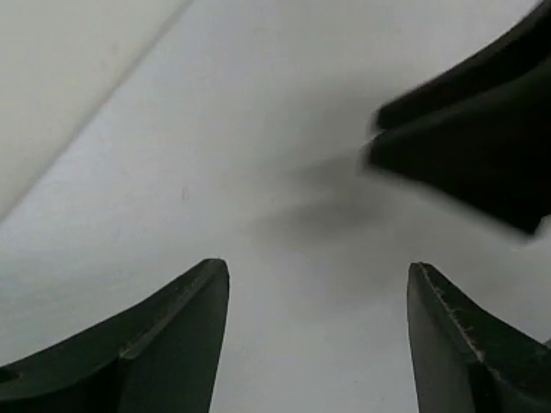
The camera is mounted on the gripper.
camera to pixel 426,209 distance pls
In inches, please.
Roughly 15 in from the viewpoint.
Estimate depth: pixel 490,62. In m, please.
Roughly 0.25 m.
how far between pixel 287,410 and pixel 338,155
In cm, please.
Roughly 16 cm.
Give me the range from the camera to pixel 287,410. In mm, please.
It's 338 mm away.
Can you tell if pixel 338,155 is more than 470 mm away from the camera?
No
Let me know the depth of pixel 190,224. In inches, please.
It's 12 in away.
